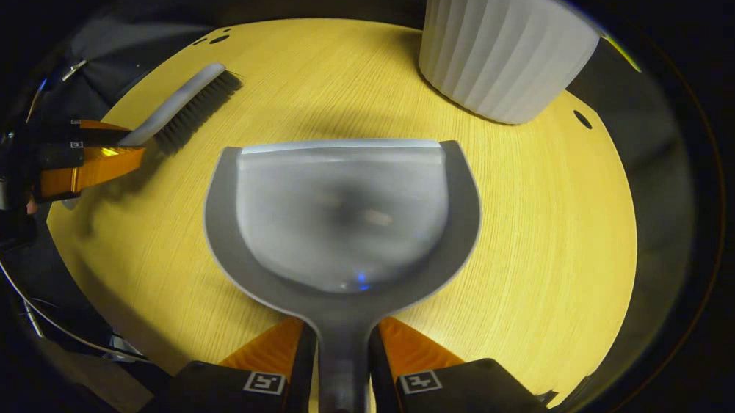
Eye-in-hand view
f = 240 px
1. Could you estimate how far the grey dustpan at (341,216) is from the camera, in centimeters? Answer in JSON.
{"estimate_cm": 17}
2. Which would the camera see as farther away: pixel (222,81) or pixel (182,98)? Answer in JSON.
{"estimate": "pixel (222,81)"}
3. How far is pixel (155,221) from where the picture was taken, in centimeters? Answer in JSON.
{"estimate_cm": 17}
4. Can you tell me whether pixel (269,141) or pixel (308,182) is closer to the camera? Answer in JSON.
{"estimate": "pixel (308,182)"}
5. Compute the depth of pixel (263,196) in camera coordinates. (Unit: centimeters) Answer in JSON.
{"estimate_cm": 17}
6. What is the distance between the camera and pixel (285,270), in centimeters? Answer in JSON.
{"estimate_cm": 15}
